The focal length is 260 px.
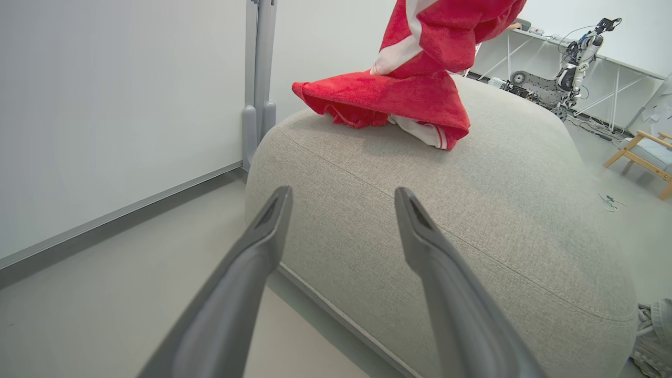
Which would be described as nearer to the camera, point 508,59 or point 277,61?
point 277,61

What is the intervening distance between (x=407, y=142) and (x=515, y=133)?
29.4cm

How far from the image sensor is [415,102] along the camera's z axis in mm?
329

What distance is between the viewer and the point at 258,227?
0.08m

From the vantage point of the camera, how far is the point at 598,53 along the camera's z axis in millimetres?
2457

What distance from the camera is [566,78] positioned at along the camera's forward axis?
2.15 metres

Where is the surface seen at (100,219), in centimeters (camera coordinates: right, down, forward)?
(-45.9, 7.6, 47.7)

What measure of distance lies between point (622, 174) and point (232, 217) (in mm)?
2834

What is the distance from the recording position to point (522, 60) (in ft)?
9.92

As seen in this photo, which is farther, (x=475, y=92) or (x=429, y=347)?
(x=475, y=92)

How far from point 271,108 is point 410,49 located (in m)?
0.48

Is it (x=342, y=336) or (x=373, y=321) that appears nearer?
(x=373, y=321)

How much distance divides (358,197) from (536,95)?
2738mm

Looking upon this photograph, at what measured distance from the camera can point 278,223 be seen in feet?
0.27

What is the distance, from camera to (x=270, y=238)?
0.08m

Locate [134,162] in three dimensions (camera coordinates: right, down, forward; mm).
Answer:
(-391, -34, 483)

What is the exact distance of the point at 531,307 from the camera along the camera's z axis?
0.26m

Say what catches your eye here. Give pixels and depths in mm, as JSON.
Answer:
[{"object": "grey seat", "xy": [472, 221], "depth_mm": 293}]
